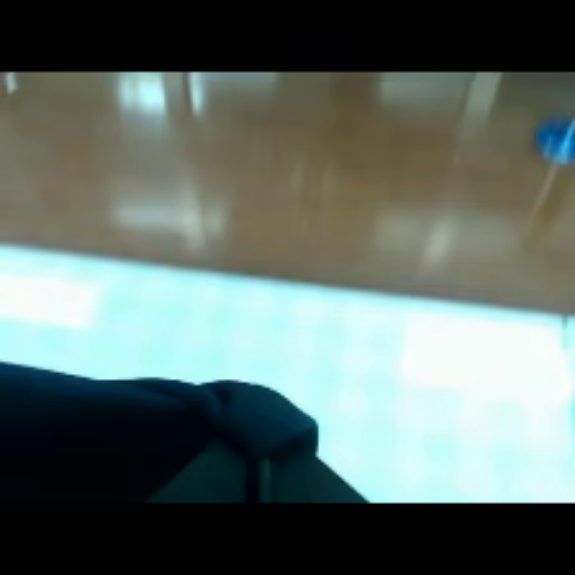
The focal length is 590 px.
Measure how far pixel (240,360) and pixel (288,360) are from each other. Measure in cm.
Around 6.5 centimetres.

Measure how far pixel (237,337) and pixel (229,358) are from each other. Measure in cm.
Around 3.4 centimetres.

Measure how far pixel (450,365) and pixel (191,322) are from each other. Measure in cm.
Around 35.1 centimetres.

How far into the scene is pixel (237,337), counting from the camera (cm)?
Looks like 80.0 centimetres.

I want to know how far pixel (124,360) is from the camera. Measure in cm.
The depth is 77.5 centimetres.

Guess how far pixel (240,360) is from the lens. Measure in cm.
Looks like 78.0 centimetres.

